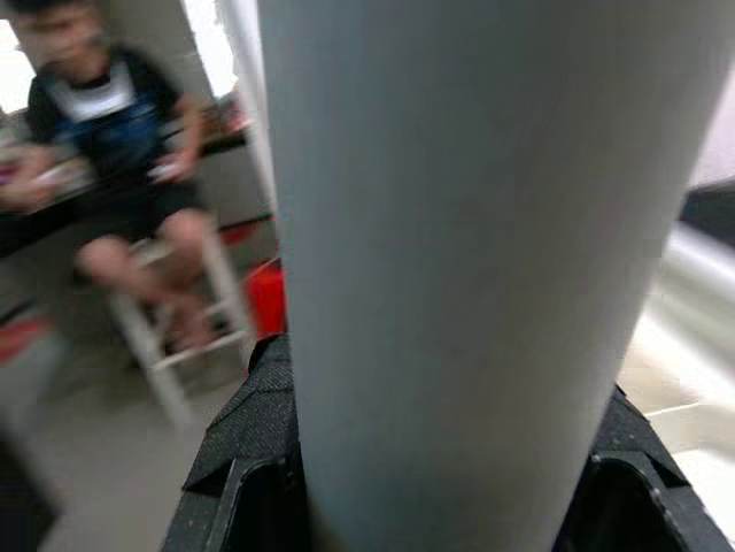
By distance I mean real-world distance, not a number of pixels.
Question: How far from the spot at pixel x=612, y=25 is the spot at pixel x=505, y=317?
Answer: Approx. 26 mm

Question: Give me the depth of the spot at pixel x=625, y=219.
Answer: Approx. 43 mm

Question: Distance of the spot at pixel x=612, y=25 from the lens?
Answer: Approx. 35 mm

